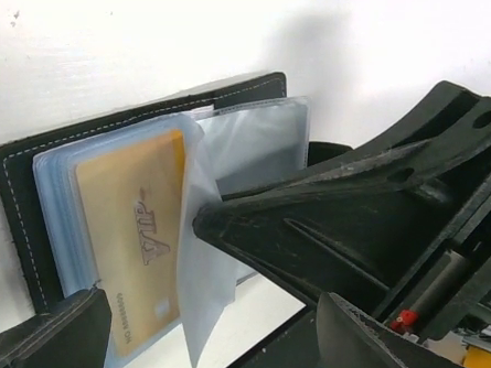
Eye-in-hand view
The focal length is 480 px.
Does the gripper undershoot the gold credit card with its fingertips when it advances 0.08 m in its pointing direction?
No
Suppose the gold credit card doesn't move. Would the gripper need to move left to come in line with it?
Yes
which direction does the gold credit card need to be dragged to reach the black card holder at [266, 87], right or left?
right
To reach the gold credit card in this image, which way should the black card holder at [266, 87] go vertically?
down
